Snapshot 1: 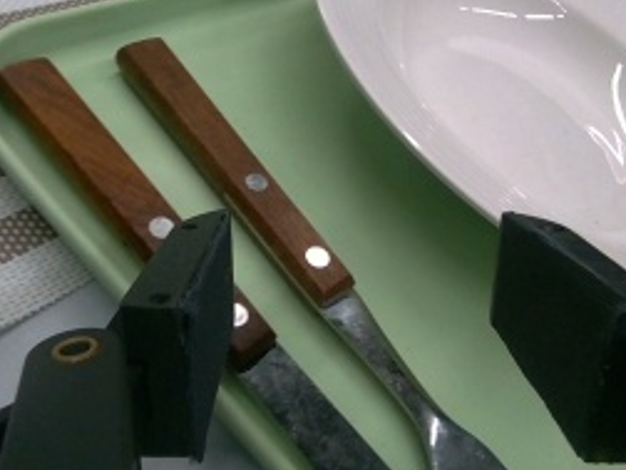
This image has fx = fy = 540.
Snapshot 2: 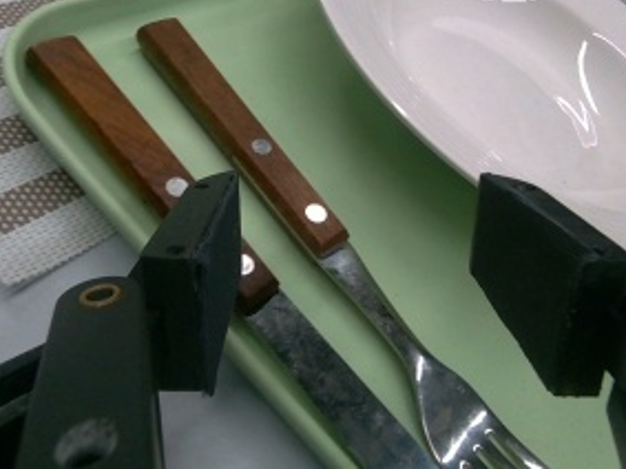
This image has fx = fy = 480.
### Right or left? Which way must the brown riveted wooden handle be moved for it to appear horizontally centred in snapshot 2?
Right.

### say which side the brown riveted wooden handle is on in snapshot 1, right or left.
Left.

